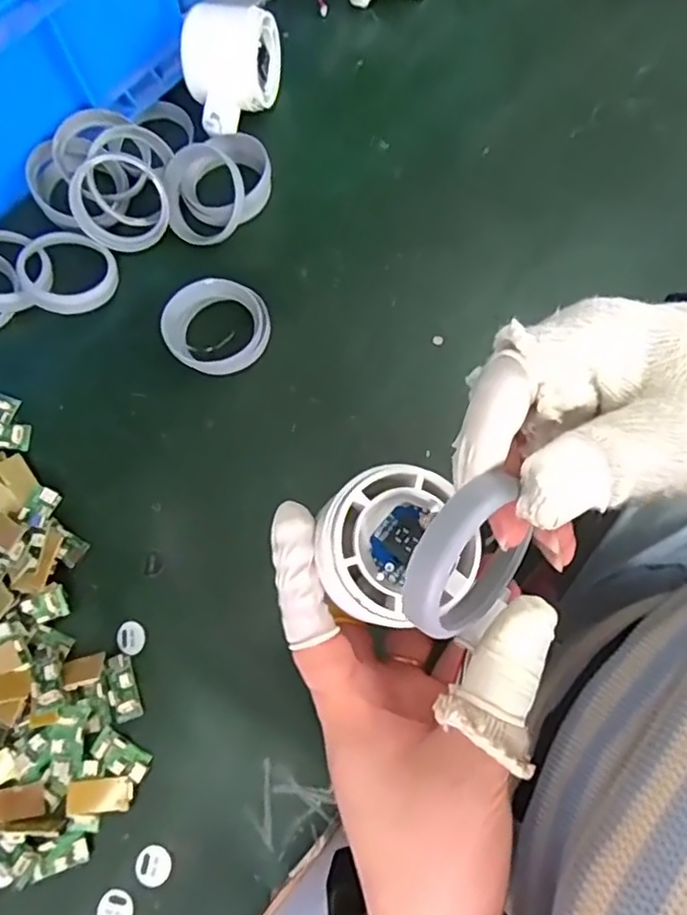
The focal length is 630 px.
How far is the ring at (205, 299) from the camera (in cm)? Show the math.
Edges: (160, 327), (271, 327)
Actual span ≈ 6.7 cm
Span in the image = 271 - 160 = 111 px
Distance = focal length · actual span / span in the image = 630 · 6.7 / 111 = 38.0 cm
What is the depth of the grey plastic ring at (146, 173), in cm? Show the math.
Edges: (68, 203), (169, 203)
Actual span ≈ 6.4 cm
Span in the image = 169 - 68 = 101 px
Distance = focal length · actual span / span in the image = 630 · 6.4 / 101 = 39.9 cm
